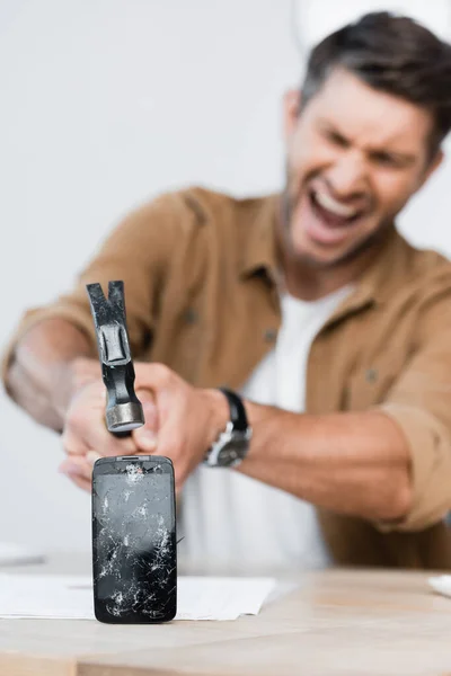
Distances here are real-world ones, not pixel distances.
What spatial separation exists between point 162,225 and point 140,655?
140cm

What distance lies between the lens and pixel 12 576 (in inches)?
42.8

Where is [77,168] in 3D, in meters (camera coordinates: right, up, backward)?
(-0.51, 0.58, -3.19)

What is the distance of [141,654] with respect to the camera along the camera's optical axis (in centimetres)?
59

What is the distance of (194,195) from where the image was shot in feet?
6.57

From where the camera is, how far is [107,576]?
74 cm

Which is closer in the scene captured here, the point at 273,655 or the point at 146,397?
the point at 273,655

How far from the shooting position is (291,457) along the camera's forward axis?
4.49ft

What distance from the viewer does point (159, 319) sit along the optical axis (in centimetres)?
190

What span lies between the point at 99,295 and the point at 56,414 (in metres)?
0.74

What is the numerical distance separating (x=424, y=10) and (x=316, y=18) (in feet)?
0.87

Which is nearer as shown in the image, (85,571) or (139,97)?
(85,571)

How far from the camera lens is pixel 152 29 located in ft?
10.5

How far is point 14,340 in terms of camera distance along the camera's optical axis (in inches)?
63.8

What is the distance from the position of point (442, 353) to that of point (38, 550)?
791mm

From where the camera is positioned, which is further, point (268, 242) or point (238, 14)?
point (238, 14)

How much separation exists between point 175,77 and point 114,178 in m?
0.40

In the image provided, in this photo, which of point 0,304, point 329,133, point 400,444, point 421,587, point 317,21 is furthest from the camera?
point 0,304

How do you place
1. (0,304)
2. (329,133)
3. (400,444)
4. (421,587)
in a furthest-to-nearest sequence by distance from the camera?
1. (0,304)
2. (329,133)
3. (400,444)
4. (421,587)

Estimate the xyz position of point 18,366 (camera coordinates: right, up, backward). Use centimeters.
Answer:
(-36, -5, -160)

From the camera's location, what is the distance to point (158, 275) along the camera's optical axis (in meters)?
1.89

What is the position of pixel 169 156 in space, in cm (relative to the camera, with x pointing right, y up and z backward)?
(-19, 62, -317)

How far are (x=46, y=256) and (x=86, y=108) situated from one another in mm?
525
